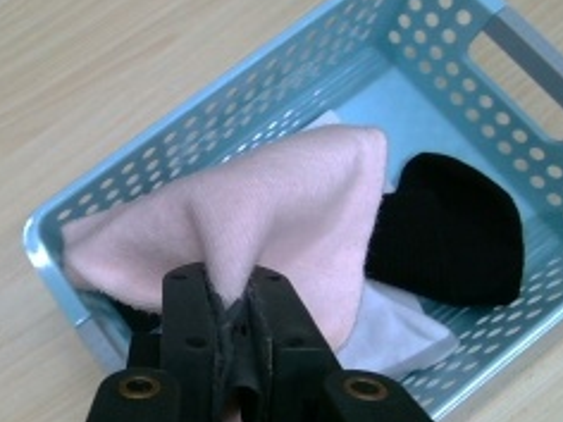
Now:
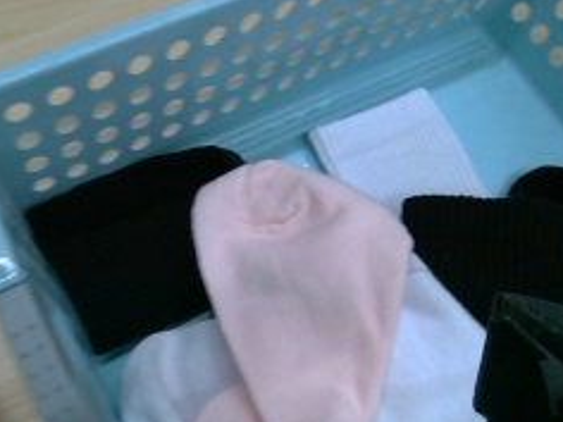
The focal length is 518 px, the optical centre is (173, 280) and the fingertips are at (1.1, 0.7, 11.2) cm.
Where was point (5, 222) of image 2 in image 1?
[75, 288]
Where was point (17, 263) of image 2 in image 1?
[85, 308]
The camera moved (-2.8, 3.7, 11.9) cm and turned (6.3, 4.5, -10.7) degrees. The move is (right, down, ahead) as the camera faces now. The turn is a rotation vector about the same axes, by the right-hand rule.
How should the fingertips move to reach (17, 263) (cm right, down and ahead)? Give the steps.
In image 1: (85, 308)
Lens distortion: small
Corrected for the turn = (85, 308) rotated by (-6.3, -4.5, 10.7) degrees = (32, 345)
Disparity in y = 345 - 263 = 82 px
Pixels from centre = 345 - 280 = 65 px
Depth = (focal length * move down - pixels from centre * move ahead) / disparity = (518 * 3.7 - 65 * 11.9) / 82 = (1916.6 - 773.5) / 82 = 1143.1 / 82 = 13.9 cm
Right of the camera = (x - centre x) * depth / focal length = (17 - 173) * 13.9 / 518 = -4.2 cm
Down from the camera = (y - centre y) * depth / focal length = (263 - 280) * 13.9 / 518 = -0.5 cm
Offset = (right, down, depth) - fingertips = (-4.2, -0.5, 13.9) - (1.1, 0.7, 11.2) = (-5.3, -1.2, 2.7) cm
Between the fingers? no
